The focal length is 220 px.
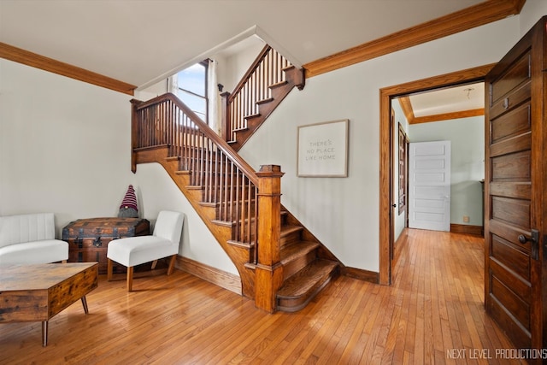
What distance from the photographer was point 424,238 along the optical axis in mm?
4672

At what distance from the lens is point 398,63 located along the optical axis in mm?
2455

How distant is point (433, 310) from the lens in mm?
2018

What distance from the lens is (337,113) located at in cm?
283

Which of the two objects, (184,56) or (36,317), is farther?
(184,56)

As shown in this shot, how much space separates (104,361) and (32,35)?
11.2ft

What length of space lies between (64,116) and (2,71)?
2.30 ft

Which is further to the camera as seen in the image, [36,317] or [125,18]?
[125,18]

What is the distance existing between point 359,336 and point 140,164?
12.7 feet

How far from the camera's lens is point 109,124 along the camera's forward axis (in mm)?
3619

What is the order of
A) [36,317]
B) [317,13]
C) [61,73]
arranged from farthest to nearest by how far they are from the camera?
1. [61,73]
2. [317,13]
3. [36,317]

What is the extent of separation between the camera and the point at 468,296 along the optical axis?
7.43 ft

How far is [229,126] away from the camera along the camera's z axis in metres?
4.16

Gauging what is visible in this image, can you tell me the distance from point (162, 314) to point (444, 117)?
21.9ft

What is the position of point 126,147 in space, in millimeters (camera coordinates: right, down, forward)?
(-2533, -602, 3818)

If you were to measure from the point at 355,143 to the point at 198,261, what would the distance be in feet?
7.97

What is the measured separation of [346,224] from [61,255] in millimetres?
3422

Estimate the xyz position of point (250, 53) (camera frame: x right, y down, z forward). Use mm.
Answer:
(-545, -3103, 5344)

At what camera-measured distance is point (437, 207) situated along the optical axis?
529 cm

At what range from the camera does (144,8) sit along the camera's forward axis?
6.91 ft

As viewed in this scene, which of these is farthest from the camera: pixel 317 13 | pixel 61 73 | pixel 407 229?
pixel 407 229

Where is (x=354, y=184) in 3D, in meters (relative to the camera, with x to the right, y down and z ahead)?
(0.99, 0.02, 2.71)

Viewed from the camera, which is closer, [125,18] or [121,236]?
[125,18]
